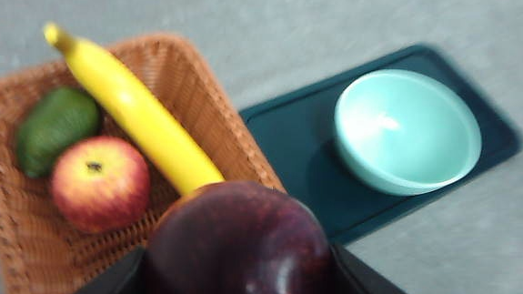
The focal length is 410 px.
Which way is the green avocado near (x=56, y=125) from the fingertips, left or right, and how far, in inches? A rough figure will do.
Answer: 6 in left.
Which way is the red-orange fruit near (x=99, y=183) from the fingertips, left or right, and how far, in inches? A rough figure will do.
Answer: 4 in left.
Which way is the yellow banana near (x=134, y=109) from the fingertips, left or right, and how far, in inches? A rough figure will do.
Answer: 3 in left.
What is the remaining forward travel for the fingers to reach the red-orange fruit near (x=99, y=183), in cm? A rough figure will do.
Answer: 16 cm.
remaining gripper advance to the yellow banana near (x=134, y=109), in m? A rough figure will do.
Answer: 0.22 m.
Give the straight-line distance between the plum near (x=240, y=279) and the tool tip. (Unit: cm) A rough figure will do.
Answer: 3 cm.
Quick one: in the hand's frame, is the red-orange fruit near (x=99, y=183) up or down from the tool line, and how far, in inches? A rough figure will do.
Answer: 2 in down.
